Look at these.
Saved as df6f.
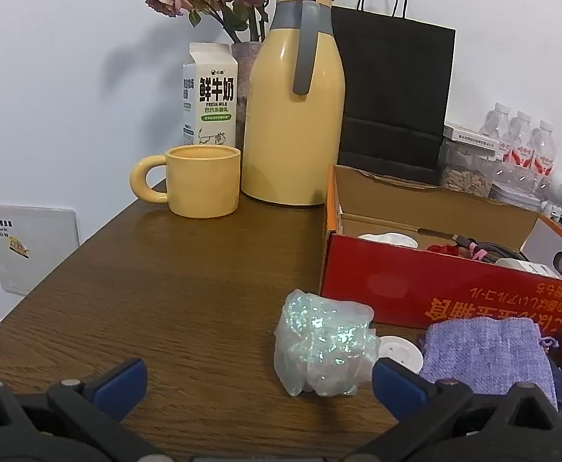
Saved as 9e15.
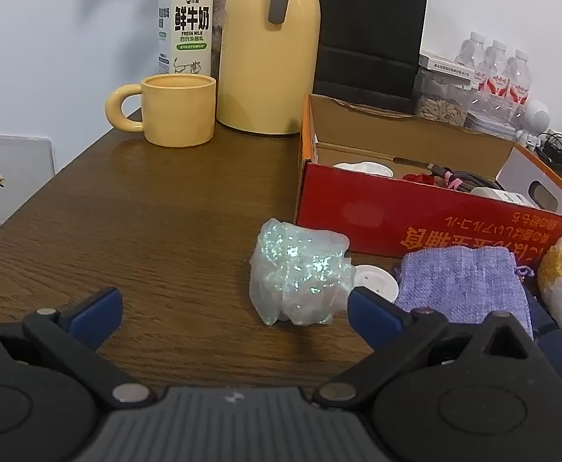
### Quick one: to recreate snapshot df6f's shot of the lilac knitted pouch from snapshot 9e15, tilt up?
yes

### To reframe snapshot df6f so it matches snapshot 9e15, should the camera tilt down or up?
down

